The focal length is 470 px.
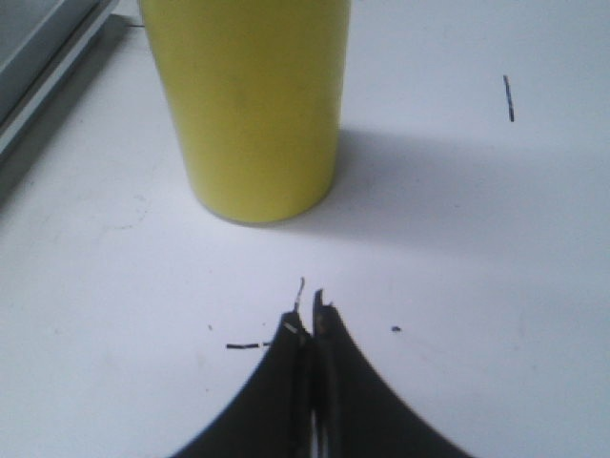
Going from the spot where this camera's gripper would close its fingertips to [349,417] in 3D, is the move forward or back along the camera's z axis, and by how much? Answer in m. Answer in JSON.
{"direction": "back", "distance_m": 0.046}

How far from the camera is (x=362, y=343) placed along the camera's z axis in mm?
154

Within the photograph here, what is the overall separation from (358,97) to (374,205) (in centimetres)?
7.5

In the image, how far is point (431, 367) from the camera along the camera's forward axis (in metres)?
0.15

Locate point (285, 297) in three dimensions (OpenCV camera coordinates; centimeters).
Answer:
(-0.6, 2.8, 16.5)

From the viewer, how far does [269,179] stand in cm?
16.2

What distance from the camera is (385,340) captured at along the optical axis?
15.5cm

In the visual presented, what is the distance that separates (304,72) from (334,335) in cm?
7.5

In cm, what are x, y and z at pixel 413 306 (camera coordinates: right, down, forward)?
(3.9, 3.1, 16.3)

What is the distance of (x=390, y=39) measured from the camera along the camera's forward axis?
0.911 feet

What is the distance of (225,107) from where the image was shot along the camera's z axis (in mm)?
137

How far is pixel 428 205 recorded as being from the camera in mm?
194

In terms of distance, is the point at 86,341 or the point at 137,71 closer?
the point at 86,341

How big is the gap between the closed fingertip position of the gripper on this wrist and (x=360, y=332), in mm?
44

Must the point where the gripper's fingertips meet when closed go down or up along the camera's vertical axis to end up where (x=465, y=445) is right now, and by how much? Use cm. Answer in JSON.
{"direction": "down", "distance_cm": 3.3}

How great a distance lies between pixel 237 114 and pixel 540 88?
0.18 m

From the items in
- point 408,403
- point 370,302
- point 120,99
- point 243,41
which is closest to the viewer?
point 243,41

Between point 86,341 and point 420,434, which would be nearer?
point 420,434

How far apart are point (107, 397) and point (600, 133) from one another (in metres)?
0.24

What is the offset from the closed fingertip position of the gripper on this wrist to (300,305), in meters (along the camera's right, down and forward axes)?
(-0.003, -0.002, 0.046)

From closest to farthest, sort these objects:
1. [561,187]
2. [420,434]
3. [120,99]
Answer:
[420,434], [561,187], [120,99]

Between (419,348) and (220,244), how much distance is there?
0.265 ft

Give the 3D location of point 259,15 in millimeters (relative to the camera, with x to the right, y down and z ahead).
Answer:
(-10, -49, 115)

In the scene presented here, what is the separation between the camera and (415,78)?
253 mm

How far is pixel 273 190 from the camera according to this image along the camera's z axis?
0.17 metres

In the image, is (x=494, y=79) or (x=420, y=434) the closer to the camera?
(x=420, y=434)

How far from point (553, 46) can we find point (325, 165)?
18.7cm
